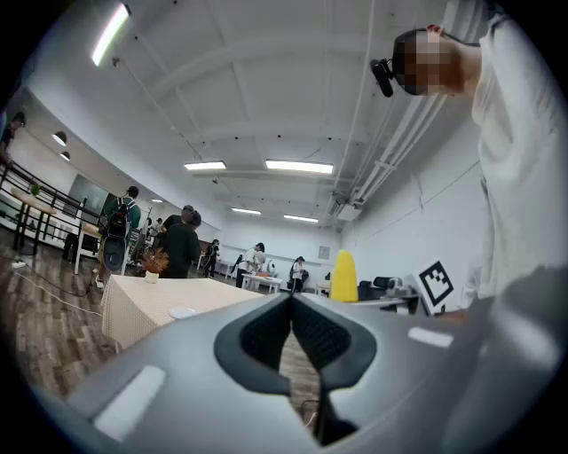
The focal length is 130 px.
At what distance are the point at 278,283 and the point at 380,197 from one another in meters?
3.10

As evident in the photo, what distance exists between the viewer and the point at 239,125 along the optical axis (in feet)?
7.86

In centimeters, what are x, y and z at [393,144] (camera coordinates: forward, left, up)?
(133.6, -141.3, 108.0)

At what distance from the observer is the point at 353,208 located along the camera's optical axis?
3344 millimetres

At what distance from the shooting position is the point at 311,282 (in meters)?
5.35

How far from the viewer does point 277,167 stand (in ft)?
7.72

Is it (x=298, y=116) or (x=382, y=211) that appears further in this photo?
(x=382, y=211)

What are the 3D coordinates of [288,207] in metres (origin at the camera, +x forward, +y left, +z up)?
(5.278, -0.071, 0.758)

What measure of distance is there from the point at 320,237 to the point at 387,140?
4369 millimetres

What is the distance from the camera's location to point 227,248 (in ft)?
18.74

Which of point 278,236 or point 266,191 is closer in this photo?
point 266,191

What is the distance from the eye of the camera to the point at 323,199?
14.313ft

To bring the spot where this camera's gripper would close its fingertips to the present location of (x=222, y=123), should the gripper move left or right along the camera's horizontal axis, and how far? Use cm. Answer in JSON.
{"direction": "left", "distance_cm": 144.0}

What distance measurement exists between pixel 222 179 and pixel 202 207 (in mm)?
1620

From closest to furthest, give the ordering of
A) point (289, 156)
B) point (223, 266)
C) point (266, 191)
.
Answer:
1. point (289, 156)
2. point (266, 191)
3. point (223, 266)

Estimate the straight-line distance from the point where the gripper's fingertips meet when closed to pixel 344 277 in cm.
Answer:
13.2

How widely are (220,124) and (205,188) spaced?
3.22 meters

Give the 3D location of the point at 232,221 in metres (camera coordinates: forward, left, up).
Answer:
(5.942, 2.507, 0.222)

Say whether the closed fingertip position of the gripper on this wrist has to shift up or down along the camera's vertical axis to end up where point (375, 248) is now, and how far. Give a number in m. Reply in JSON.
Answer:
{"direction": "down", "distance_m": 0.458}

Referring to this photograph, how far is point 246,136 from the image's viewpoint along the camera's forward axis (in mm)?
2658

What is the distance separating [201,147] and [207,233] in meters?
3.90

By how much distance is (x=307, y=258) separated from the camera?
18.247ft

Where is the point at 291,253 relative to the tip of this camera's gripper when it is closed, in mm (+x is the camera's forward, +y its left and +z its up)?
(5508, -181, -1106)

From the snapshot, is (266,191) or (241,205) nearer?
(266,191)

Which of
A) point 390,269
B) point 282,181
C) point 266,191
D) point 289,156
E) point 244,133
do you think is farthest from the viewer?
point 266,191

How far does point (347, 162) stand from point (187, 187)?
5.12m

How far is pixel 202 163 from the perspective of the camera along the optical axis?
2492 millimetres
